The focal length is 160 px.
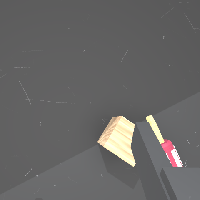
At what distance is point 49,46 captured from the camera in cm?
21.0

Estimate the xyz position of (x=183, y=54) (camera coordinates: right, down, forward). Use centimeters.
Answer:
(12.6, -6.8, 24.8)

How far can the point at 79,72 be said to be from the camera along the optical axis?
0.214 m

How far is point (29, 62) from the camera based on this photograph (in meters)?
0.203

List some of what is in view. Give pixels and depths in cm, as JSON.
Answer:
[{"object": "screwdriver", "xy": [166, 144], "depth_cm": 19.8}, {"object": "block", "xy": [119, 138], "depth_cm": 17.3}]

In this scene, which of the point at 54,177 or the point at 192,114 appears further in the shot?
the point at 192,114

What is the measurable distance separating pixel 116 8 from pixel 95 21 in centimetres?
4.1

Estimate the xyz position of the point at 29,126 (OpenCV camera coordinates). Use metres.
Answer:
(-0.090, 0.034, 0.192)

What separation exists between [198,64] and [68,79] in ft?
0.647

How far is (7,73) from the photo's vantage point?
19.5 cm

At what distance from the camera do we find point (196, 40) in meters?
0.256

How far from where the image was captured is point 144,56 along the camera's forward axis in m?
0.235

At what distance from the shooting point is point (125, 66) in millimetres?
228

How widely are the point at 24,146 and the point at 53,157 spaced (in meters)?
0.040

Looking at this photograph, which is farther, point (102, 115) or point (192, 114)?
point (192, 114)

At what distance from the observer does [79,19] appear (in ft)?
0.735

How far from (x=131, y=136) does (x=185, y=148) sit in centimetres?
10.3
